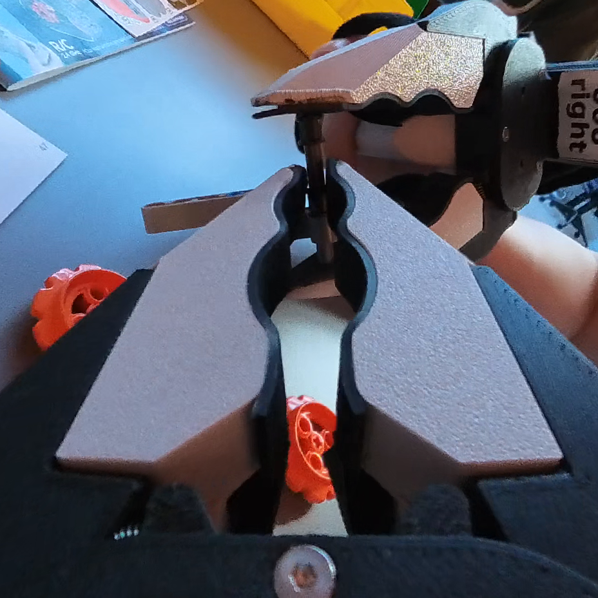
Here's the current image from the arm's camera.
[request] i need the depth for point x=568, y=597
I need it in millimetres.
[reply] About 53 millimetres.
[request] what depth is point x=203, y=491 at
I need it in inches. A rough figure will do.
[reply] It's roughly 3 inches from the lens.
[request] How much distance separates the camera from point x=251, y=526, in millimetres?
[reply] Around 186 millimetres.
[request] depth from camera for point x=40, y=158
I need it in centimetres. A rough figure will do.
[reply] That's 20 centimetres.
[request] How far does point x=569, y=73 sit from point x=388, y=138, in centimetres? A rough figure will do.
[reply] Approximately 8 centimetres.
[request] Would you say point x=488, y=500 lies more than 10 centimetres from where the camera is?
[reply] no
